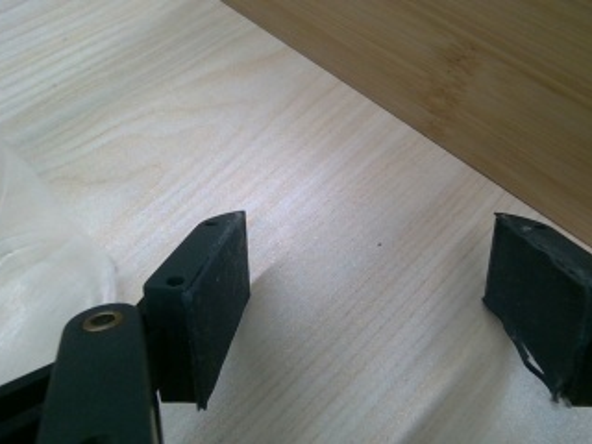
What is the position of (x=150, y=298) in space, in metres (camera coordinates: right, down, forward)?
(-0.024, 0.013, 0.068)

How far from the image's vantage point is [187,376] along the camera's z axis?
0.070m

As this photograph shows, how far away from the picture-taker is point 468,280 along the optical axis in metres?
0.105

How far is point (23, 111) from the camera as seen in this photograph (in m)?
0.152

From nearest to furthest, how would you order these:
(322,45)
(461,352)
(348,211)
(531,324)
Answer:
(531,324)
(461,352)
(348,211)
(322,45)

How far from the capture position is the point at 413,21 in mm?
105

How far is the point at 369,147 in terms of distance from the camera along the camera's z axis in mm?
130

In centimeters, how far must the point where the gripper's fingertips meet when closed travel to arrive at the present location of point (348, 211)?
1.4

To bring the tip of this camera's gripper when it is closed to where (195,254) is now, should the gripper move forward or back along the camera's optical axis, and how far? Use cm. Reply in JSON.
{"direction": "back", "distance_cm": 3.4}

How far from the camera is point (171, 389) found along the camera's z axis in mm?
71

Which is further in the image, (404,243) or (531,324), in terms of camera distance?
(404,243)

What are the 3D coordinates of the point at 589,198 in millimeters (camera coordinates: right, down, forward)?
(76, -6, 97)

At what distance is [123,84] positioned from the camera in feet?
0.509

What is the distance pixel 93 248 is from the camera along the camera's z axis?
0.121 metres

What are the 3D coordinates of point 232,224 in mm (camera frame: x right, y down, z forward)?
(-14, 1, 89)

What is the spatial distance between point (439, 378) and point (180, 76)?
0.134 metres

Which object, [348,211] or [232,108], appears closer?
[348,211]

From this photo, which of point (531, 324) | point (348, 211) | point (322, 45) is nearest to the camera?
point (531, 324)

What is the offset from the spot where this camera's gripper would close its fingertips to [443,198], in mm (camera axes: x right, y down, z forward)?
(24, -15, 6)

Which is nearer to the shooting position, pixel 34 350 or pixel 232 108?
pixel 34 350

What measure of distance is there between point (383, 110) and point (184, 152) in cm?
6.9

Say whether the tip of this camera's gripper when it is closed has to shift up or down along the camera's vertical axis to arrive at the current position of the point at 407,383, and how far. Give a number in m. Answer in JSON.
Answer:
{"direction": "down", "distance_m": 0.031}

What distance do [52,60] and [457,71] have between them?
15.3 centimetres

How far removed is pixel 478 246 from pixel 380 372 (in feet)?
0.147

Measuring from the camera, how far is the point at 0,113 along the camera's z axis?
153mm

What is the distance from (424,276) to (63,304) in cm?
9.7

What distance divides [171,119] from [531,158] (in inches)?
4.56
